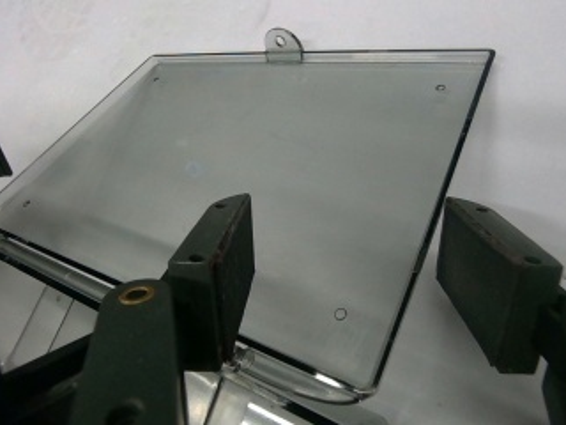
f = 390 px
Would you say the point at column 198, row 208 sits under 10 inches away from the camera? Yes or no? Yes
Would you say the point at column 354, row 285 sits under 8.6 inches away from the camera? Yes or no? Yes
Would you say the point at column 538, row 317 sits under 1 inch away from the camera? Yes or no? No
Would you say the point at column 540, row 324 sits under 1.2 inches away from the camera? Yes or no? No
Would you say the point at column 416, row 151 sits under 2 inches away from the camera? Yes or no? No
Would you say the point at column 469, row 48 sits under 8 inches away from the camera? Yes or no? Yes
